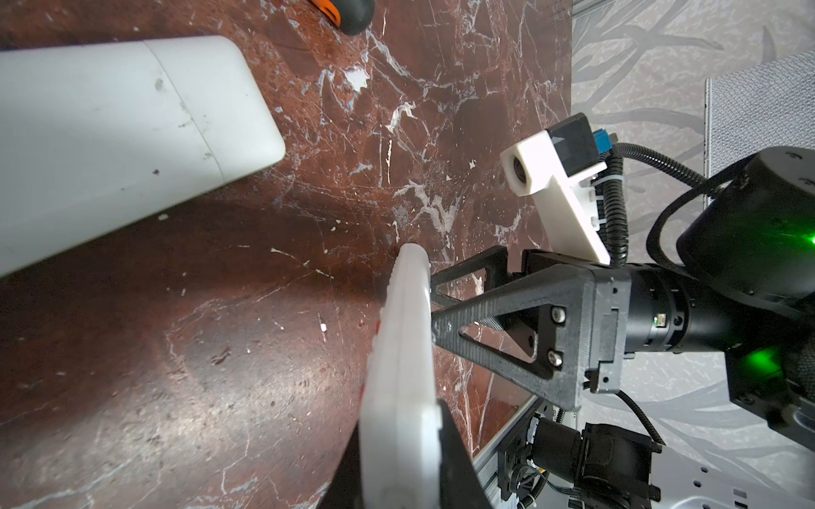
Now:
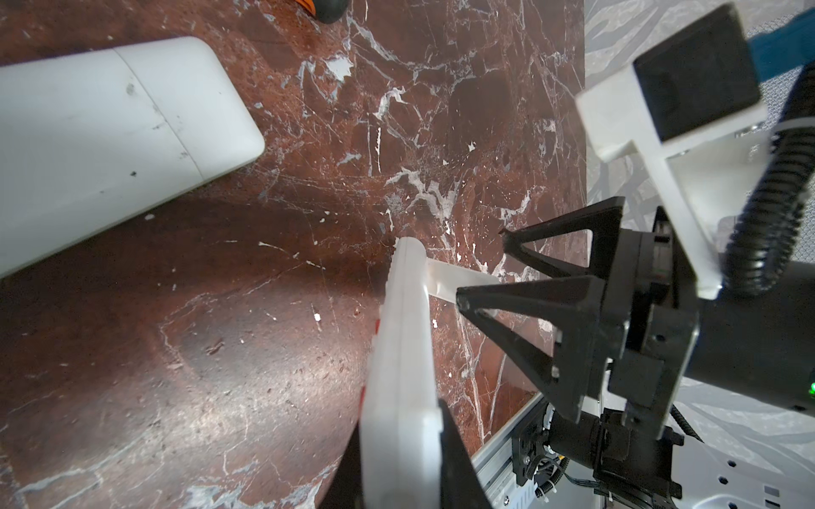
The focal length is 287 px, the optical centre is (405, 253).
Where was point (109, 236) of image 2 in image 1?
[120, 235]
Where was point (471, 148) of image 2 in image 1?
[472, 165]
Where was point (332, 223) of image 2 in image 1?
[342, 232]
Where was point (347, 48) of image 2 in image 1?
[364, 60]
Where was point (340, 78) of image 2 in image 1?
[357, 89]
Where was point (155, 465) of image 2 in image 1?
[151, 485]
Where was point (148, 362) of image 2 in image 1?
[151, 371]
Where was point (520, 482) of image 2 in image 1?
[504, 497]
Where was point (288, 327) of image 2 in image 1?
[295, 337]
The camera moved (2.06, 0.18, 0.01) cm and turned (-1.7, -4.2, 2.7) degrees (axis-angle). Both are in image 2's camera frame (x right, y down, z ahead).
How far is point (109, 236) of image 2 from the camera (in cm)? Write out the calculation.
Same point in image 1: (120, 235)
Lens distortion: small
With the camera's turn undone = (120, 235) rotated by (1.7, 4.2, -2.7) degrees = (158, 240)
Disparity in x = 158 - 109 = 49 px
Pixels from centre = 158 - 405 = -247 px
Depth = (focal length * move right - pixels from centre * move ahead) / disparity = (287 * 2.06 - (-247) * 0.01) / 49 = (591.22 - (-2.47)) / 49 = 593.69 / 49 = 12.1 cm
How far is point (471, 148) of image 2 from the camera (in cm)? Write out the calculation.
Same point in image 1: (472, 165)
Lens distortion: small
With the camera's turn undone = (472, 165) rotated by (1.7, 4.2, -2.7) degrees = (491, 150)
Disparity in x = 491 - 471 = 20 px
Pixels from centre = 491 - 405 = 86 px
Depth = (focal length * move right - pixels from centre * move ahead) / disparity = (287 * 2.06 - 86 * 0.01) / 20 = (591.22 - 0.86) / 20 = 590.36 / 20 = 29.5 cm
